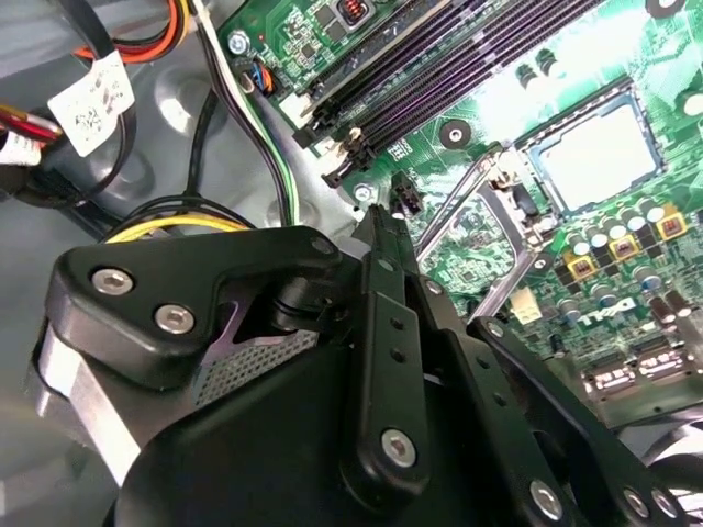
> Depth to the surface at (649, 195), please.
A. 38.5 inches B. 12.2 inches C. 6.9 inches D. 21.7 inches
C.
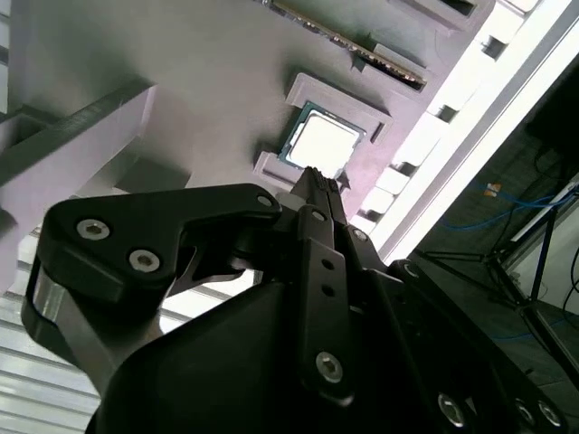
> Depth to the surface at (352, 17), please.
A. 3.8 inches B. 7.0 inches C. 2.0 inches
B.
